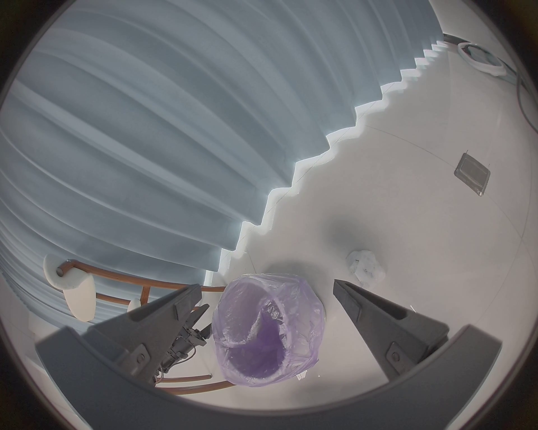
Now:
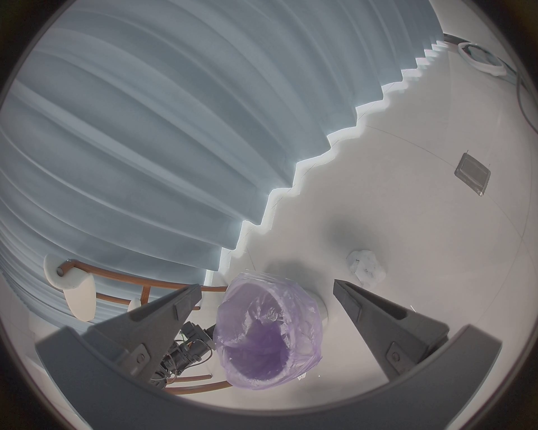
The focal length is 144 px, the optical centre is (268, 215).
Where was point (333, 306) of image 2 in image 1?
[332, 306]
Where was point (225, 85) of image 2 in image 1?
[224, 85]
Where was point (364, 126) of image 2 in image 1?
[363, 126]
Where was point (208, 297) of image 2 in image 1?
[207, 297]
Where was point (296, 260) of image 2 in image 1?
[295, 260]
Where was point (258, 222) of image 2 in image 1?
[258, 223]
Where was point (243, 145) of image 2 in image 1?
[242, 146]
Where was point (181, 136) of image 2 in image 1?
[180, 137]
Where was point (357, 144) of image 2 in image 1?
[356, 143]
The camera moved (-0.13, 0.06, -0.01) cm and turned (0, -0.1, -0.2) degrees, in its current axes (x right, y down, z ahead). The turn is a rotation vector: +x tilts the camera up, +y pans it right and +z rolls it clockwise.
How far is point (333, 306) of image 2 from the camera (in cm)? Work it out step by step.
Same point in image 1: (332, 306)
Lens distortion: too large to triangulate
Depth by eye ~ 36.5 cm
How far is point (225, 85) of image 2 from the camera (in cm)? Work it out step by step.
Same point in image 1: (224, 85)
Lens distortion: too large to triangulate
Depth by eye ~ 32.2 cm
